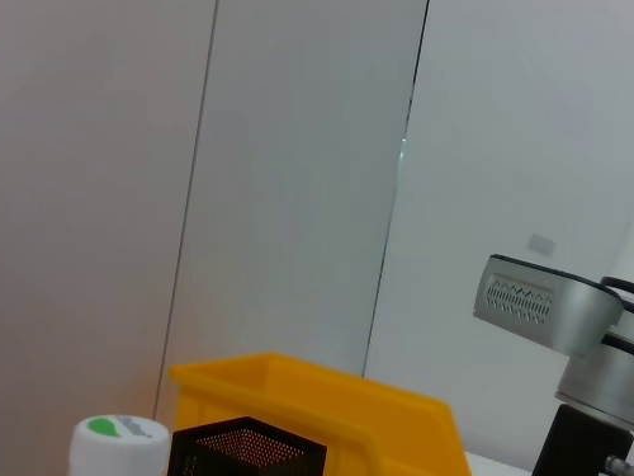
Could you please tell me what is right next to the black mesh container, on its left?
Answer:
The white cap
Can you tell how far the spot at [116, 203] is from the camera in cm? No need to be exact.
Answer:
58
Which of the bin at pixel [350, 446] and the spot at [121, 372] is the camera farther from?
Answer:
spot at [121, 372]
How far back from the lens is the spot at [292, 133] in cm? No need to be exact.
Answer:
76
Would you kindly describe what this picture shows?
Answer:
The picture shows a yellow-orange bin, a black mesh container and a white cap with a green mark in front of pale wall panels, with a silver and black mechanical device on the right.
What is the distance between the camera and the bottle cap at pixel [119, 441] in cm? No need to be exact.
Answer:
26
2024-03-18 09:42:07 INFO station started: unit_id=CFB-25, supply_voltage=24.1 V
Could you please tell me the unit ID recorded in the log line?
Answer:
The unit ID is CFB-25.
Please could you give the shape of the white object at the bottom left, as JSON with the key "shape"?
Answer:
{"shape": "cylindrical"}
